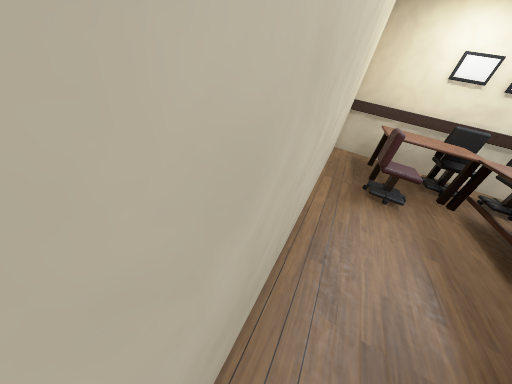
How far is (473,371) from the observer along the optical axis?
1.07 metres

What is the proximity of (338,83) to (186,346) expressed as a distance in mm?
801

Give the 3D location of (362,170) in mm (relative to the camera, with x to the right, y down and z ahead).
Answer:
(1966, -397, 3517)

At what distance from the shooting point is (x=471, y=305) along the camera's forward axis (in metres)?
1.45

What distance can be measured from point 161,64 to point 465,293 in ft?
7.94

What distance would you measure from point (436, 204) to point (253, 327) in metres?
3.33

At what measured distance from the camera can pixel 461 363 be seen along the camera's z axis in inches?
43.14

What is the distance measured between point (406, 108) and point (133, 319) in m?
4.95

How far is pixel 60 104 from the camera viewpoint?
0.06 meters

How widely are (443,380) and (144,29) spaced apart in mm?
1755

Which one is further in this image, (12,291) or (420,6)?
(420,6)

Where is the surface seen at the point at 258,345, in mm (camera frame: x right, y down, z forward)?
(13, 794, 986)

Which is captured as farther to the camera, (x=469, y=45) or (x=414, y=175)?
(x=469, y=45)

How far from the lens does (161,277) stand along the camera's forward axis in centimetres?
14.9

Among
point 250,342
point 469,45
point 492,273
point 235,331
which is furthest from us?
point 469,45

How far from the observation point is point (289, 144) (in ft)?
1.18

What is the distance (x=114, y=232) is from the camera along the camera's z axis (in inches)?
3.77

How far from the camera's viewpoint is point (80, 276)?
0.09m

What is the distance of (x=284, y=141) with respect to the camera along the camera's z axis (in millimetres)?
318

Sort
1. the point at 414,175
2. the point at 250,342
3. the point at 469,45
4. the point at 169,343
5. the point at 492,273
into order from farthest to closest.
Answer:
the point at 469,45, the point at 414,175, the point at 492,273, the point at 250,342, the point at 169,343

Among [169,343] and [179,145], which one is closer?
[179,145]

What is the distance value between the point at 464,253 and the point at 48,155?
301.3 cm

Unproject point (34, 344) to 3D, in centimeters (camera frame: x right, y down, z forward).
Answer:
(-9.5, 6.6, 8.2)
